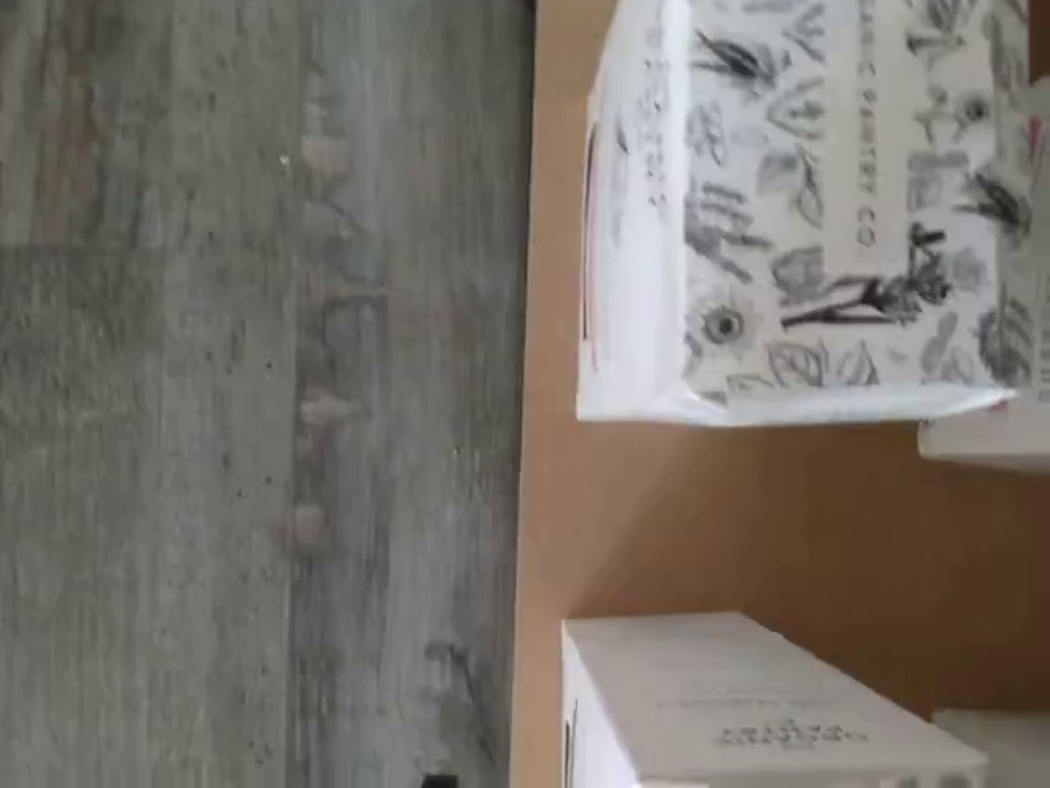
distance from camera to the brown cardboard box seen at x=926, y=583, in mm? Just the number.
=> 358
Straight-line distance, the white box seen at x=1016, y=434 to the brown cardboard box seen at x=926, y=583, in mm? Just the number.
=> 84
